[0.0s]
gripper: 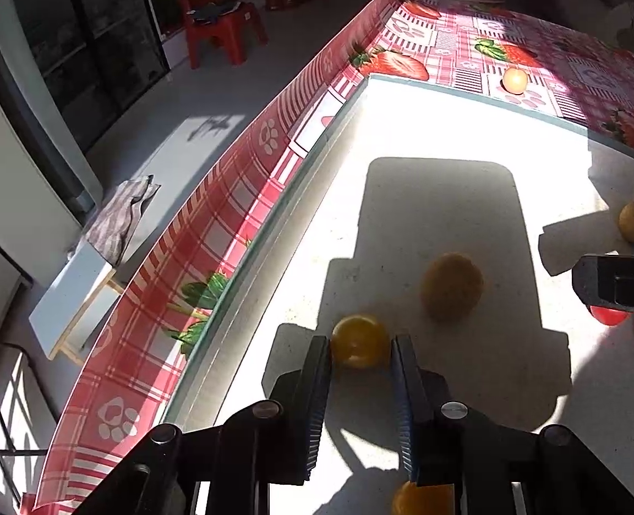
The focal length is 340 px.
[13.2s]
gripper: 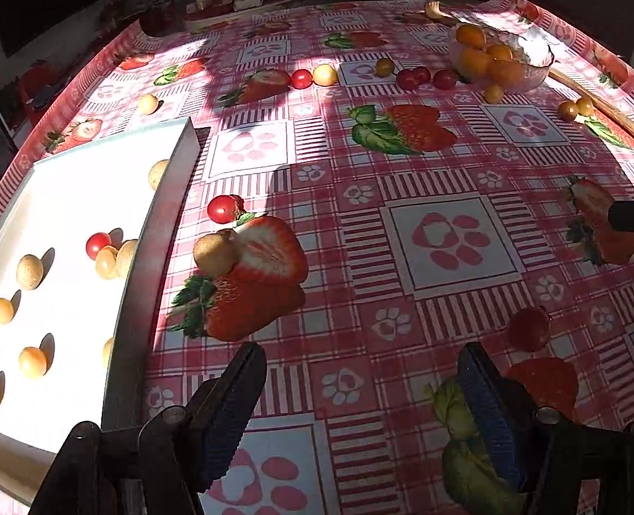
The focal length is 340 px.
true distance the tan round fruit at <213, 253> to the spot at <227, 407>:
11.3 centimetres.
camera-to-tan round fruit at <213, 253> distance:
18.2 centimetres.
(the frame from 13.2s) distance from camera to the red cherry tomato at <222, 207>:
20.7 centimetres.
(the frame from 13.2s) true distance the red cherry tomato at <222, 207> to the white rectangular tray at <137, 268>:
6.6 centimetres.
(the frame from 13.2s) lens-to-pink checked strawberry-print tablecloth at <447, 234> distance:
19.3 centimetres.
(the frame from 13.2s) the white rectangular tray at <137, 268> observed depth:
16.9 centimetres.
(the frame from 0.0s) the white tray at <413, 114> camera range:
19.5 centimetres.
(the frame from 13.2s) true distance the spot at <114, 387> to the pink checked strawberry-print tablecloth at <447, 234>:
19.9 centimetres.
